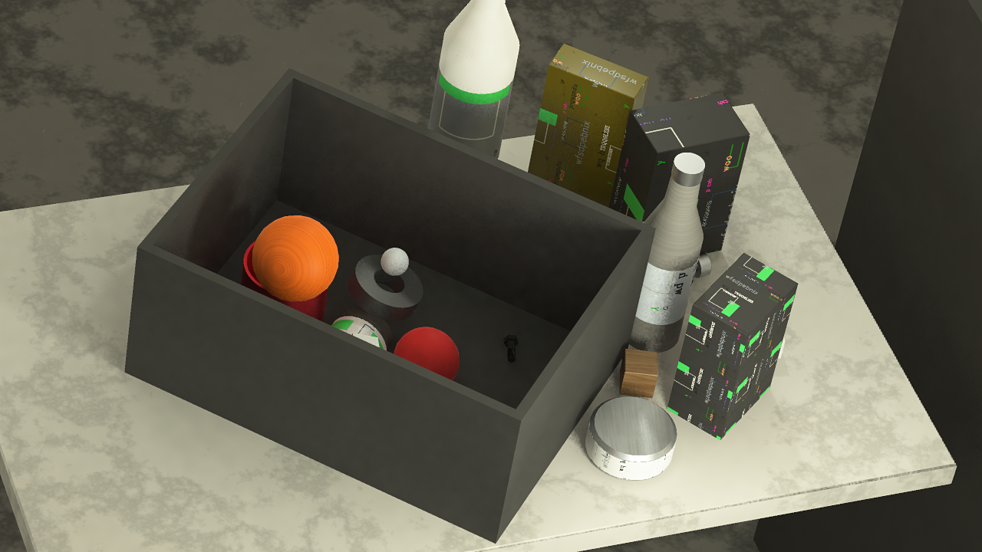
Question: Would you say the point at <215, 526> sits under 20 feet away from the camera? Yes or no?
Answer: yes

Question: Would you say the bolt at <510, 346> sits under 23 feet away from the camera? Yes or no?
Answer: yes

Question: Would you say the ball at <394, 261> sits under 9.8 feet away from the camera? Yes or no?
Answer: no

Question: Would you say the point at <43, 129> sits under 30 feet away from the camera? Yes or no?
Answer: yes

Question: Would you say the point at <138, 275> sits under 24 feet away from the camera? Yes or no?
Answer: yes

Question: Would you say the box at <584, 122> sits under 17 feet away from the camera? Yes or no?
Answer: yes

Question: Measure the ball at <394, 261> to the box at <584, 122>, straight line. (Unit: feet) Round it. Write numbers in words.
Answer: one foot

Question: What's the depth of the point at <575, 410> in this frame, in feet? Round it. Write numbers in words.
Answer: twelve feet

